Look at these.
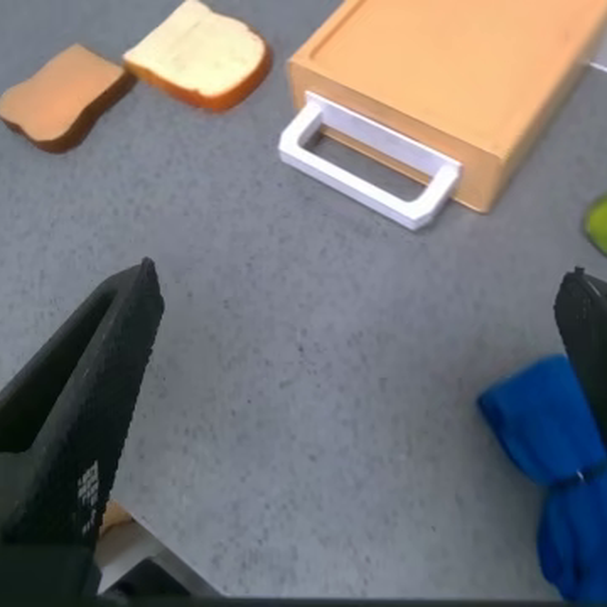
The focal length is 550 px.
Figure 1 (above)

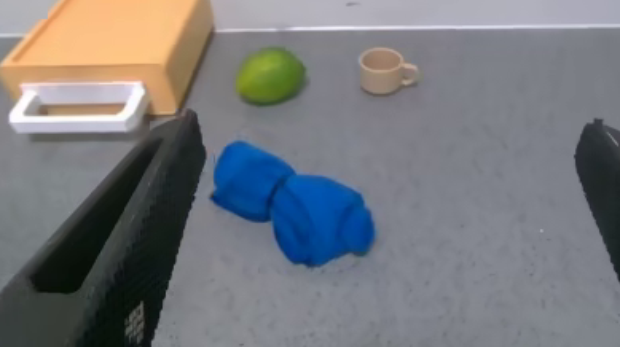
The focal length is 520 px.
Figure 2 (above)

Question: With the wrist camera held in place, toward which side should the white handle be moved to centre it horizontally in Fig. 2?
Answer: Right

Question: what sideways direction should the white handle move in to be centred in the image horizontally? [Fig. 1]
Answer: Left

